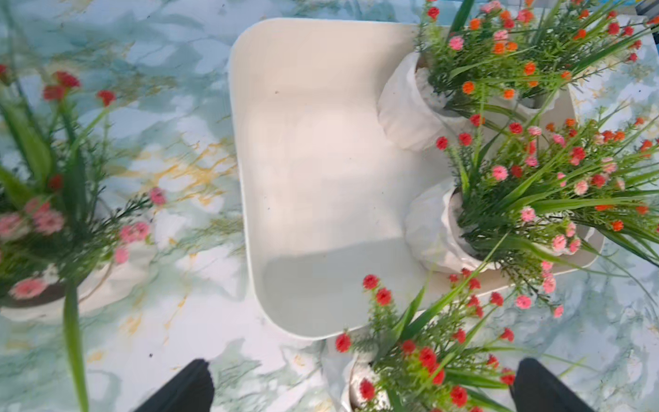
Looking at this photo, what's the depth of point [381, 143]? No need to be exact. Approximately 36 cm.
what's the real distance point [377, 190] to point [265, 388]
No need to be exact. Around 21 cm.
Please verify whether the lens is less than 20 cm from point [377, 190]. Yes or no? No
